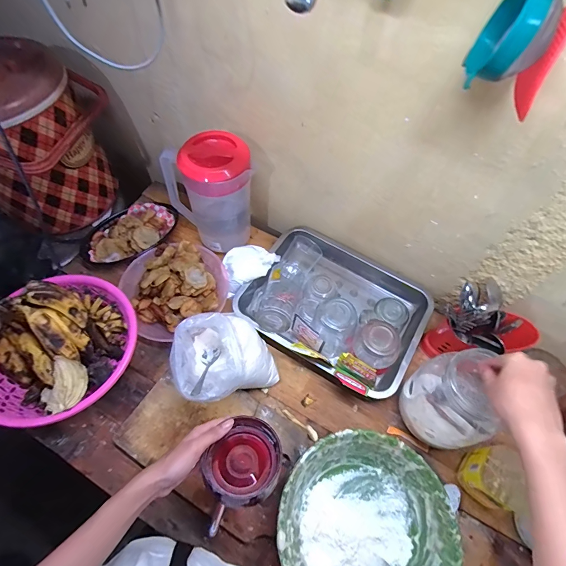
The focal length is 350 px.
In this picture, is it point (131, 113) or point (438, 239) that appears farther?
point (131, 113)

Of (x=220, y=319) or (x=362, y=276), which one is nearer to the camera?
(x=220, y=319)

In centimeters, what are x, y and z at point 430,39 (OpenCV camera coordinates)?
(16.8, -27.7, 39.4)

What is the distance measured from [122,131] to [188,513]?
0.923 meters

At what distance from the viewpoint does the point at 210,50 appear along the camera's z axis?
1.828ft

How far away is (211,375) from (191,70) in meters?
0.532

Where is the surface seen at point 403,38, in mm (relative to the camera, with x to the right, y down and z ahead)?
(143, -290, 410)

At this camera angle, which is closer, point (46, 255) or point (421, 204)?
point (421, 204)

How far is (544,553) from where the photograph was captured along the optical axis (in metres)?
0.275

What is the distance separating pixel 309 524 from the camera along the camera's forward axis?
0.526 meters

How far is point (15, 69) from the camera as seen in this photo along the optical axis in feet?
2.435

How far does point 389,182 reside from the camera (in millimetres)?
577

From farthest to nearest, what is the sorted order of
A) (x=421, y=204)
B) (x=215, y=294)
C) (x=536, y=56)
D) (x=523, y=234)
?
(x=215, y=294)
(x=421, y=204)
(x=523, y=234)
(x=536, y=56)

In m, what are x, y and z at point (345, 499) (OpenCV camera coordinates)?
(0.100, 0.345, 0.552)

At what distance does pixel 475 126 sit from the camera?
43.6cm

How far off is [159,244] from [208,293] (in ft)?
0.511

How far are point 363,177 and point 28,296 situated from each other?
0.568m

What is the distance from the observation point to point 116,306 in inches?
25.32

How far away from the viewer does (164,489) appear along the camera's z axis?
408 mm

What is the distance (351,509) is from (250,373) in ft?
0.869

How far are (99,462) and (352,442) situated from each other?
0.408 meters

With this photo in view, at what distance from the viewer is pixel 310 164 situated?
0.658m

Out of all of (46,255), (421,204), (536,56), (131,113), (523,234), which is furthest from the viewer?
(131,113)
